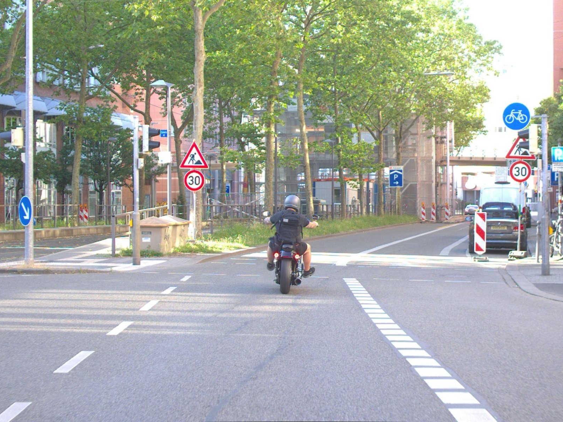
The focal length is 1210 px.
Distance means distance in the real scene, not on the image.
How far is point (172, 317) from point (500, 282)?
9.53m

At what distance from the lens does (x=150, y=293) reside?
1873cm

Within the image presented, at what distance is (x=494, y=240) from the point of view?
103 feet

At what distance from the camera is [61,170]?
77807mm

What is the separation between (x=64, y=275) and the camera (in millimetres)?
22660

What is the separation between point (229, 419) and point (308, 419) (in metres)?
0.53

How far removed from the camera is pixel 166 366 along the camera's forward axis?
10.6 m

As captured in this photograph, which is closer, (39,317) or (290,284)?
(39,317)

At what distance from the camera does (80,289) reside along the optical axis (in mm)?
19205

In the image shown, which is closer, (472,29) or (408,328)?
(408,328)

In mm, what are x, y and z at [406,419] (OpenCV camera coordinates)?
(832, 1376, 8008)

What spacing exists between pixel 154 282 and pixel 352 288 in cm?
353

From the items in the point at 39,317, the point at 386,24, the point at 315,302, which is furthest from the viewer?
the point at 386,24

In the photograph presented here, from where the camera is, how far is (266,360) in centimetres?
1097

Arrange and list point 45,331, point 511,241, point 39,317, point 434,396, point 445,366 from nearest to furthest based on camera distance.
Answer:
point 434,396, point 445,366, point 45,331, point 39,317, point 511,241

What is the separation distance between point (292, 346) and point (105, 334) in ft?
7.33

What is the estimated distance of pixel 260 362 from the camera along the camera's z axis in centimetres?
1086

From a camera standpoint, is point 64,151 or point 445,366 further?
point 64,151

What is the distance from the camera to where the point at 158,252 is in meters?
29.8

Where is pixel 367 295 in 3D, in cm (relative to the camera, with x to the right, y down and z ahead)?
(135, 133, 1903)

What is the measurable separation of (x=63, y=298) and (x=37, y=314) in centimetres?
246

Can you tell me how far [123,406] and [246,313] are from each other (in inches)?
288

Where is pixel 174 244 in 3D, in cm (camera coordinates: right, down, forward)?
(-264, 82, 2985)
